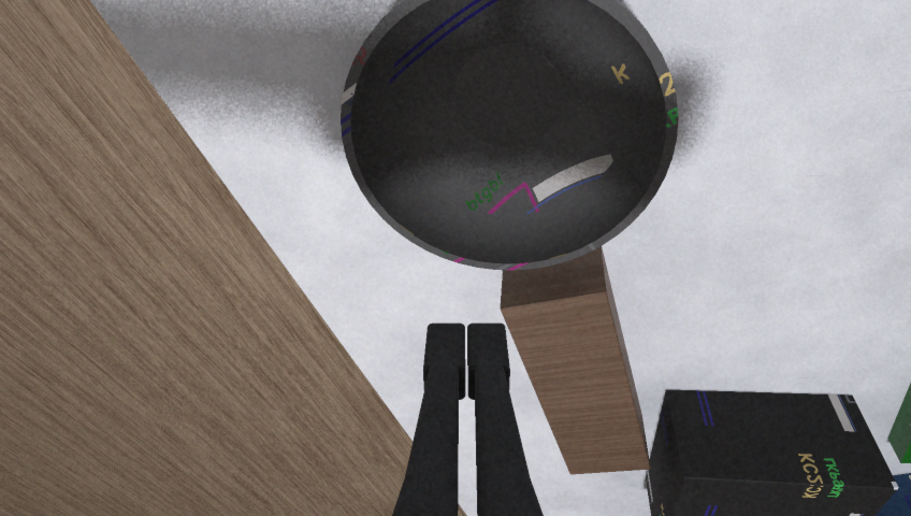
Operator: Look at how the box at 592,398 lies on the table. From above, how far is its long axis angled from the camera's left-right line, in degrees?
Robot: 70
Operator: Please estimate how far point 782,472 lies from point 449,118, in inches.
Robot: 10.8
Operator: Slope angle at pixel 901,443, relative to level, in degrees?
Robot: 90
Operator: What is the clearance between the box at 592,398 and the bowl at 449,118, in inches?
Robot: 1.0
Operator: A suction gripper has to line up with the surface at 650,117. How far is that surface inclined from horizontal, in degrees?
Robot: 66
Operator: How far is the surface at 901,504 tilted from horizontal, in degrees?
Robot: 90
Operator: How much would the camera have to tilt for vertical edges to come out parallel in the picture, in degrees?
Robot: 48
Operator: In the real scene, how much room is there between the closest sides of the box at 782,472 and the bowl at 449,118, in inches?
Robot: 6.6
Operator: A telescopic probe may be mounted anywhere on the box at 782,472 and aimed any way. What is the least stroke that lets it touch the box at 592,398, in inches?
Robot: 0.5
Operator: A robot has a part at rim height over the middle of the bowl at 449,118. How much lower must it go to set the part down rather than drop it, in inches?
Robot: 1.7
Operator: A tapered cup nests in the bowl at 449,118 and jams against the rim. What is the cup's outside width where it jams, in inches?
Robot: 4.7
